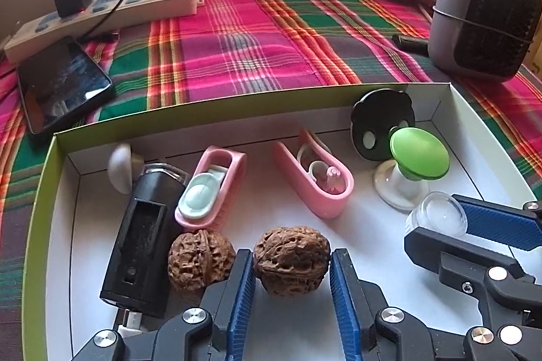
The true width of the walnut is 1 in.
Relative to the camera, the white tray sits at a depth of 4 in.
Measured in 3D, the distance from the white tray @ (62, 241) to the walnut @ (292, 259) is 4 in.
